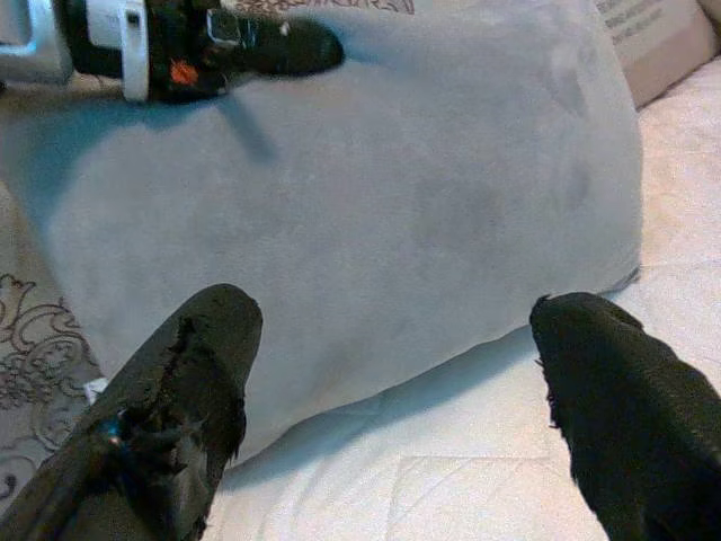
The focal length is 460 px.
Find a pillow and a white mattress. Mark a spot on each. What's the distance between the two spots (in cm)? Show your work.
Pillow: pixel (397, 200), depth ≈ 25.8 cm
White mattress: pixel (452, 455), depth ≈ 27.8 cm
Difference in the image plane ≈ 15.6 cm
Depth difference = 27.8 − 25.8 = 2.0 cm
Straight-line distance = √(difference in the image plane² + depth difference²) = √(15.6² + 2.0²) = 15.7 cm
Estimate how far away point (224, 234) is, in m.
0.241
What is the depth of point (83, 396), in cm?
31.0
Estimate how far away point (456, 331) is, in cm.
29.4
